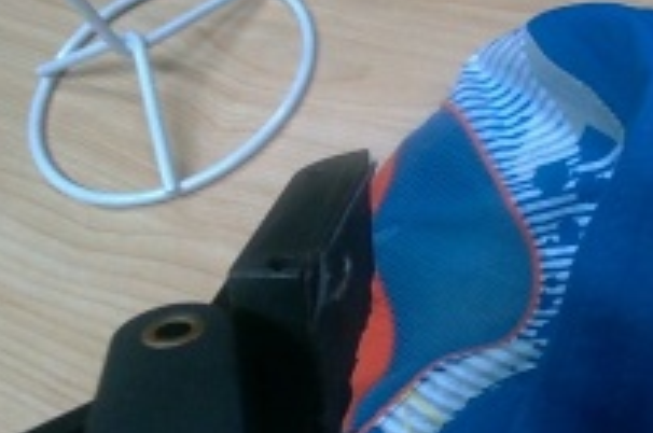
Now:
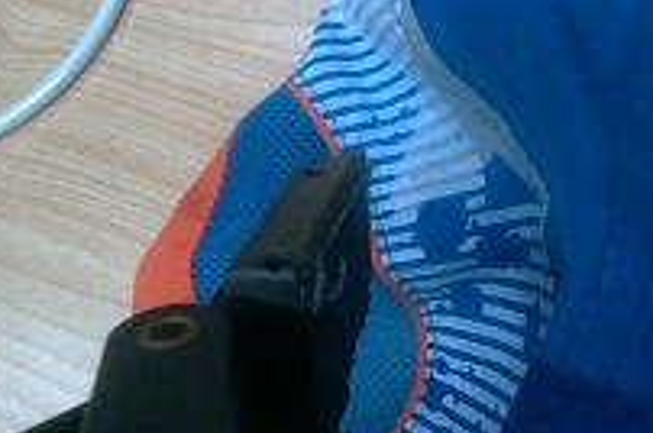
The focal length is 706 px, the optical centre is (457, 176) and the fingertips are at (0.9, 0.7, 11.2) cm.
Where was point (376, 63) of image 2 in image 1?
[504, 90]
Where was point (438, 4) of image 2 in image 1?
[549, 33]
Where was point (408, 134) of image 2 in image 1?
[526, 130]
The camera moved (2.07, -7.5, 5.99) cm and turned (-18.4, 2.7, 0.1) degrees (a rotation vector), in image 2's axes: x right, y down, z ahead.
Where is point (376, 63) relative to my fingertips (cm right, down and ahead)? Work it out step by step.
Same point in image 1: (504, 90)
Lens distortion: small
Corrected for the turn = (504, 90) rotated by (18.4, -2.7, -0.1) degrees = (473, -158)
Disparity in y = -158 - 63 = -221 px
Pixels from centre = -158 - 176 = -334 px
Depth = (focal length * move down - pixels from centre * move ahead) / disparity = (706 * (-7.5) - (-334) * 5.99) / (-221) = (-5295 - (-2000.66)) / (-221) = -3294.34 / (-221) = 14.9 cm
Right of the camera = (x - centre x) * depth / focal length = (376 - 457) * 14.9 / 706 = -1.7 cm
Down from the camera = (y - centre y) * depth / focal length = (63 - 176) * 14.9 / 706 = -2.4 cm
Offset = (right, down, depth) - fingertips = (-1.7, -2.4, 14.9) - (0.9, 0.7, 11.2) = (-2.6, -3.1, 3.7) cm
Would closing now pinch that exact spot? no
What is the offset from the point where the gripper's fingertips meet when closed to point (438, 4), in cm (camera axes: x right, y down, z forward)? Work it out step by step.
Same point in image 1: (549, 33)
Lens distortion: small
Corrected for the turn = (549, 33) rotated by (18.4, -2.7, -0.1) degrees = (524, -228)
Disparity in y = -228 - 4 = -232 px
Pixels from centre = -228 - 176 = -404 px
Depth = (focal length * move down - pixels from centre * move ahead) / disparity = (706 * (-7.5) - (-404) * 5.99) / (-232) = (-5295 - (-2419.96)) / (-232) = -2875.04 / (-232) = 12.4 cm
Right of the camera = (x - centre x) * depth / focal length = (438 - 457) * 12.4 / 706 = -0.3 cm
Down from the camera = (y - centre y) * depth / focal length = (4 - 176) * 12.4 / 706 = -3.0 cm
Offset = (right, down, depth) - fingertips = (-0.3, -3.0, 12.4) - (0.9, 0.7, 11.2) = (-1.2, -3.7, 1.2) cm
Would closing now pinch that exact spot? no
